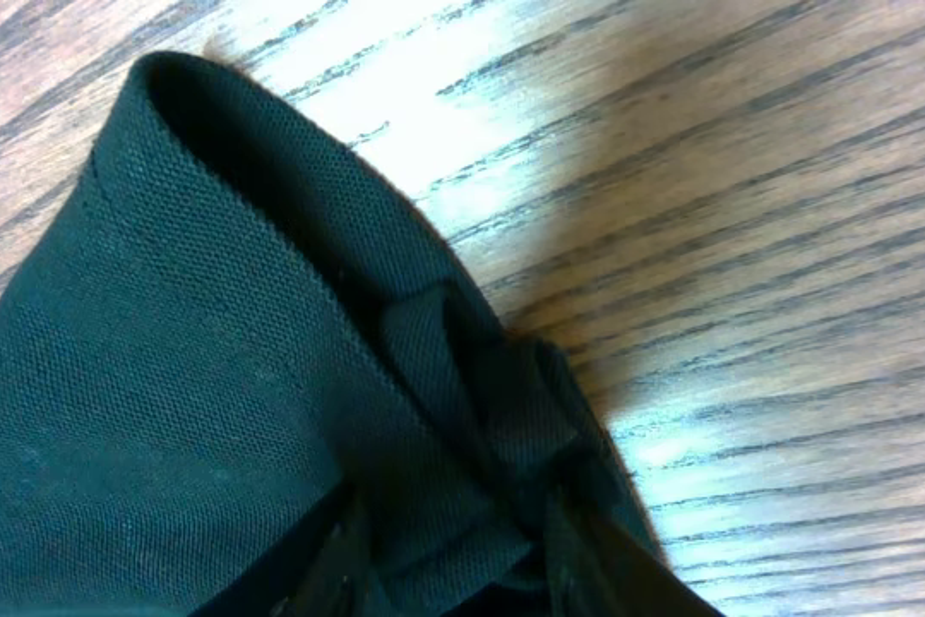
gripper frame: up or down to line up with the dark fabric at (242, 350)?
Up.
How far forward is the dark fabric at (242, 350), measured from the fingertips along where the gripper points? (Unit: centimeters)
1.6cm.
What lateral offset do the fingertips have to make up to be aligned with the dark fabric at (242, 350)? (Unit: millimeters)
Left 38mm.
